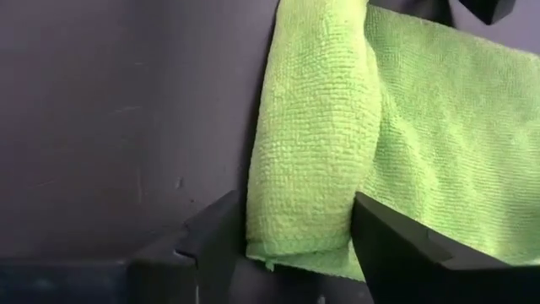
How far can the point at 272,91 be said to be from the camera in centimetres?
11.5

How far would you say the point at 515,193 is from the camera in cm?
15.4

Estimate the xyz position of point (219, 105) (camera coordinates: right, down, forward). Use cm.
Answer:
(-2.4, -2.2, 12.9)

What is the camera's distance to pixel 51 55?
0.378ft

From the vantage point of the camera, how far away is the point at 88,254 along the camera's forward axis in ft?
0.32

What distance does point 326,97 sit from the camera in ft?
0.35

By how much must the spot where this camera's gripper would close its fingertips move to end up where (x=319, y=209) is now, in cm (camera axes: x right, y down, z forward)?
(0.6, 0.1, -1.2)

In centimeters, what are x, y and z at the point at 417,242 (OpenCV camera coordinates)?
(3.5, 2.1, 6.5)

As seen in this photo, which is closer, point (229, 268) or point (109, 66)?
point (229, 268)

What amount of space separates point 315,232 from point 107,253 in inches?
2.95

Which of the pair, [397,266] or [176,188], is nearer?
[397,266]

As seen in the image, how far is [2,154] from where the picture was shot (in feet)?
0.32

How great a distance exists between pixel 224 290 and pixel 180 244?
1.08 inches

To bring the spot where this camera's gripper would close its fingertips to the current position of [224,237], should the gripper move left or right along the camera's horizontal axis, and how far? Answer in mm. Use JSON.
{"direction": "left", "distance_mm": 24}

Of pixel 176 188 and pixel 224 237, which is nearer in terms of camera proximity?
pixel 224 237

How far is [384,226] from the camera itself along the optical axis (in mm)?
76

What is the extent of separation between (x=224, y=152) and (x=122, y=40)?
0.234ft

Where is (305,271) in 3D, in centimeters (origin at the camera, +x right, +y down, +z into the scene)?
(1.4, 4.9, 11.3)

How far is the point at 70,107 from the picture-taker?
0.363ft

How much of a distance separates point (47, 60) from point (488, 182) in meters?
0.23

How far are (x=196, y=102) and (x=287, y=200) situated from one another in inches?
2.51

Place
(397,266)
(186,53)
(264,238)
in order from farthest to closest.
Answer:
(186,53) → (264,238) → (397,266)

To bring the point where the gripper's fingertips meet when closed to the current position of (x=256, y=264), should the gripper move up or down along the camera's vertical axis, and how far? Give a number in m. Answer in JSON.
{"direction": "down", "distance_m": 0.026}

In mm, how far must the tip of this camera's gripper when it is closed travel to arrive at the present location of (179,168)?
51

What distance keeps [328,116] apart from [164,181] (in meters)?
0.07

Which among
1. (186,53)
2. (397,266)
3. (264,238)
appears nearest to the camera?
(397,266)

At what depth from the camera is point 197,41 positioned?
5.42 inches
